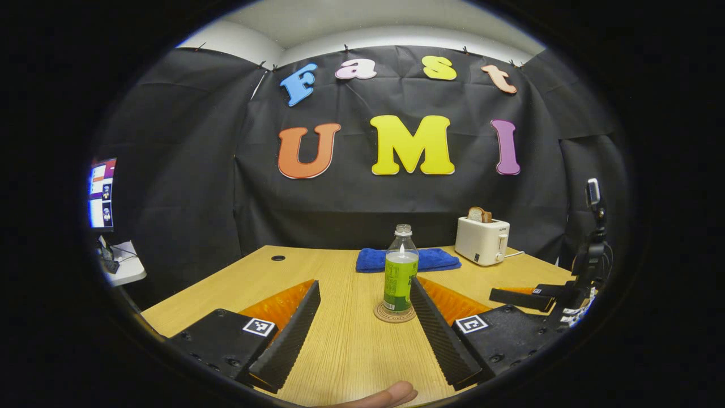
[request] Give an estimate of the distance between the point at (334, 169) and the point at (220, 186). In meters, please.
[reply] roughly 0.552 m
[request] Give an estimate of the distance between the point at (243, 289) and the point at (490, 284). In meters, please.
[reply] roughly 0.613 m
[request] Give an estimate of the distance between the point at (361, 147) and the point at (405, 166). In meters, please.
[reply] roughly 0.192 m
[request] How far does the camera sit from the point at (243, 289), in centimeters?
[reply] roughly 32.9 cm
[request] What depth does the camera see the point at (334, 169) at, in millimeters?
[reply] roughly 693 mm
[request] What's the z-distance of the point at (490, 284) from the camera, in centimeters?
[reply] roughly 33.4 cm
